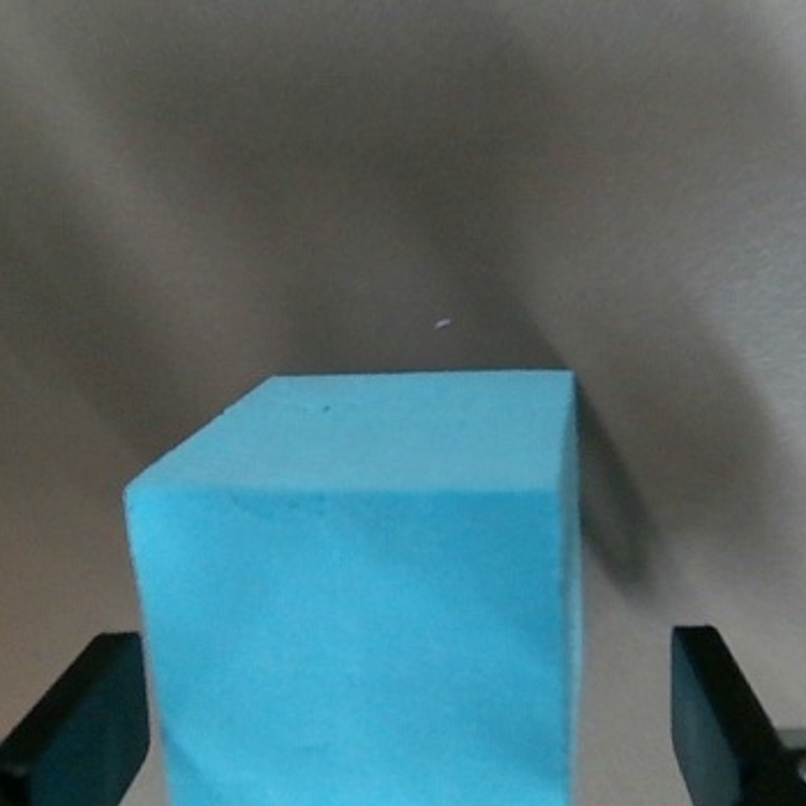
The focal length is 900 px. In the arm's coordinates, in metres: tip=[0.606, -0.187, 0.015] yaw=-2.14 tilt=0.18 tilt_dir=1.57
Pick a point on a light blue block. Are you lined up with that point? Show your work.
Light blue block: pixel (354, 548)
Spot straight below the gripper: (410, 640)
Error right in the image ~ 0.002 m
Error up in the image ~ 0.039 m
Image right, in the arm's axes = (cos(yaw), sin(yaw)) = (cos(-2.14), sin(-2.14)) = (-0.539, -0.842)
Image up, in the arm's axes = (-sin(yaw), cos(yaw)) = (0.842, -0.539)
Move = error right * image right + error up * image up = 0.002 * (-0.539, -0.842) + 0.039 * (0.842, -0.539) = (0.032, -0.023) m
Target = tip + move = (0.606, -0.187) + (0.032, -0.023) = (0.638, -0.210) m
Length of the move = sqrt(0.032**2 + (-0.023)**2) = 0.039 m
Lined up (within 0.02 m)? 0.039 >= 0.02, so no
